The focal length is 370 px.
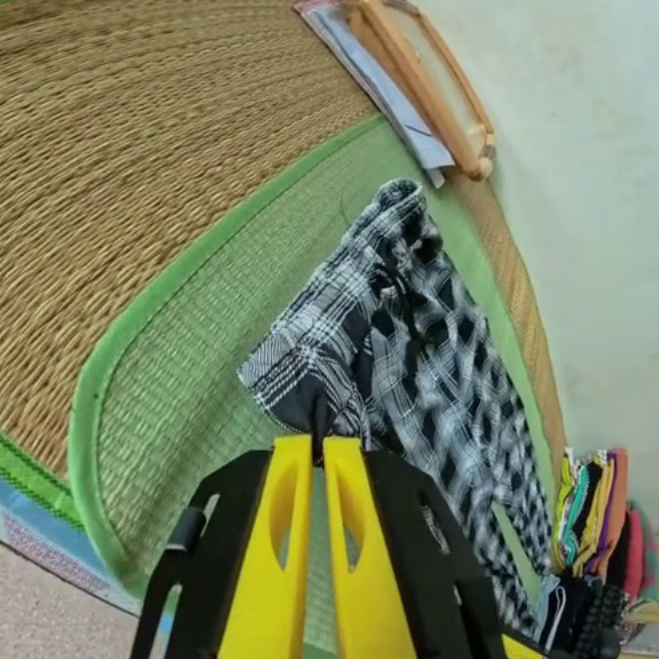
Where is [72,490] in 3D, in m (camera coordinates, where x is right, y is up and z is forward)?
(-0.110, -0.060, 0.126)

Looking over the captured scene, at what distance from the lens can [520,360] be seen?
0.746 m

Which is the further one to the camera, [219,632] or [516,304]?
[516,304]

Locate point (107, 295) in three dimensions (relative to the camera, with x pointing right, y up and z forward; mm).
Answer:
(-106, 22, 167)

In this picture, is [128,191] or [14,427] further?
[128,191]

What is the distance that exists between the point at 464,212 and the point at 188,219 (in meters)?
0.525

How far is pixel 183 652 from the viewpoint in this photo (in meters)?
0.046

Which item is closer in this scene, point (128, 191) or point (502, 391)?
point (128, 191)

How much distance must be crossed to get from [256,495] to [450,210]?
574 millimetres

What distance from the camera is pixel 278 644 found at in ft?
0.163

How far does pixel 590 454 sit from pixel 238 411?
129.0 cm

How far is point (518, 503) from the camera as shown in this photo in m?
0.596

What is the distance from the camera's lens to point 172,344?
186 mm

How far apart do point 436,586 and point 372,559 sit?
15mm

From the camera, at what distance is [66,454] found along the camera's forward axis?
0.432 ft

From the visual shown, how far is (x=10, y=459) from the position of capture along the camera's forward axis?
0.369 ft

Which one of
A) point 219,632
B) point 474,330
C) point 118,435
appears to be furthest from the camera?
point 474,330

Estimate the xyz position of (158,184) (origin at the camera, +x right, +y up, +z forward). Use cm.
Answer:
(-9.6, 9.0, 20.6)

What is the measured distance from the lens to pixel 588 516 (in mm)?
877

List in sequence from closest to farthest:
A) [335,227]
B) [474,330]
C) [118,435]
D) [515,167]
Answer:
[118,435], [335,227], [474,330], [515,167]

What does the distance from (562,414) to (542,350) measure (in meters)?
0.350

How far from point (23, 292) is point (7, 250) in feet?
0.074

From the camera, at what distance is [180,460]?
170mm
